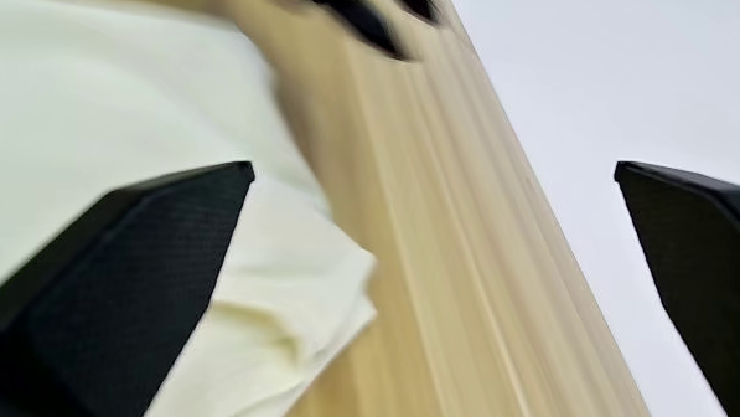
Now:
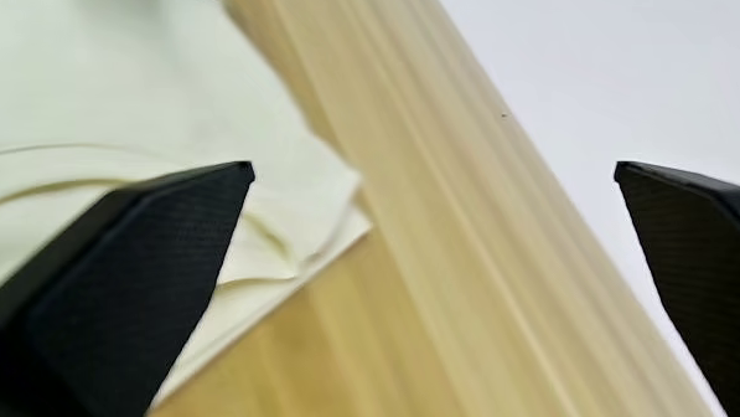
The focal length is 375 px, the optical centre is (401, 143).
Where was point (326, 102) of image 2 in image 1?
[387, 182]
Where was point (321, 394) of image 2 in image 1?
out of view
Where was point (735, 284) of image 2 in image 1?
on the gripper
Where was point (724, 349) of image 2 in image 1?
on the gripper
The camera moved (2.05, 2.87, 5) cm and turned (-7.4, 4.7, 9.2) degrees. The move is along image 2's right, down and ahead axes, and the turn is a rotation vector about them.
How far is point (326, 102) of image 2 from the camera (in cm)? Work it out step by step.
In image 1: (387, 182)
Lens distortion: small
With the camera's turn undone = (387, 182) rotated by (7.4, -4.7, -9.2) degrees = (359, 138)
Parallax in y = 138 − 102 = 36 px
Pixels from centre = 138 − 143 = -5 px
Depth = (focal length × move down − pixels from centre × move ahead) ÷ parallax = (375 × 2.87 − (-5) × 5) ÷ 36 = (1076.25 − (-25)) ÷ 36 = 1101.25 ÷ 36 = 30.6 cm
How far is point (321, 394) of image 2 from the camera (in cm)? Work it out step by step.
In image 1: out of view, so can't triangulate
Estimated depth ≈ 17.4 cm
